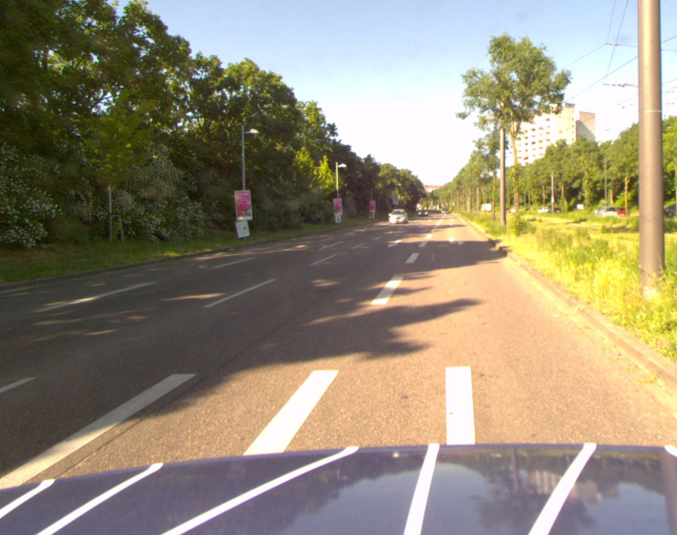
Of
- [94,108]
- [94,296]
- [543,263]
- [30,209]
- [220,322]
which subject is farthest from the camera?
[94,108]

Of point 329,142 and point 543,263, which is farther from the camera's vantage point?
point 329,142

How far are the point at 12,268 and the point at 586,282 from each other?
16179 mm

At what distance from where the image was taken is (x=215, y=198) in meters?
30.4

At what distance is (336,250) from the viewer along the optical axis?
67.5 feet

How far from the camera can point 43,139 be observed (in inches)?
860

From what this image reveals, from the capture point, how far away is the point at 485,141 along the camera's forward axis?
30.0 m

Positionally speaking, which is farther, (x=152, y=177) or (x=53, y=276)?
(x=152, y=177)

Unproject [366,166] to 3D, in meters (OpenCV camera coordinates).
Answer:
(4.19, -13.16, 59.77)

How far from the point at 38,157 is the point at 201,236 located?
710 centimetres

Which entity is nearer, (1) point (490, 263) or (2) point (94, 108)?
(1) point (490, 263)

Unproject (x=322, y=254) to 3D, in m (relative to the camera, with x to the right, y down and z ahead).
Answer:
(-0.40, -0.58, 19.13)

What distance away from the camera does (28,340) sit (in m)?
7.88

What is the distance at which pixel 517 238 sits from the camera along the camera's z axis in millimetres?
17755

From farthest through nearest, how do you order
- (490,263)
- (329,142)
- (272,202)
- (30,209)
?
(329,142), (272,202), (30,209), (490,263)

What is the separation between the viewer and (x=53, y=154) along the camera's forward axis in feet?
70.5

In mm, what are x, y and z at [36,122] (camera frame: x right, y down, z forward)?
(-11203, -5735, 20171)

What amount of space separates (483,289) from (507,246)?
810cm

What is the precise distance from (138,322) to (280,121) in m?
23.5

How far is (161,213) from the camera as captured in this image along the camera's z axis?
957 inches

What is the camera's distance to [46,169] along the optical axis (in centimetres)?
1994

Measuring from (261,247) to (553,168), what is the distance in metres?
42.9

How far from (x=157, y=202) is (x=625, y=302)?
24.1 meters
